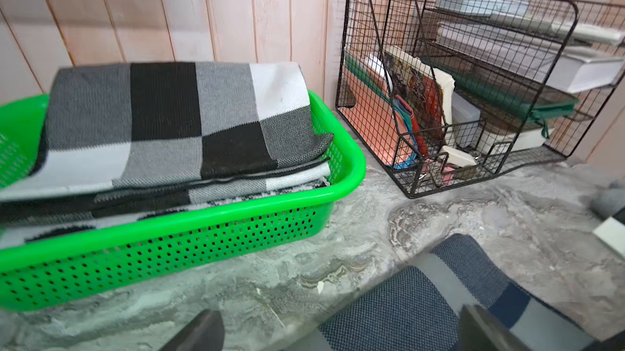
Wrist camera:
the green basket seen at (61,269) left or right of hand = Left.
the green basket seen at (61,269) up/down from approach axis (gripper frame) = Down: 67 mm.
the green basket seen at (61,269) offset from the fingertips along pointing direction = 82 mm.
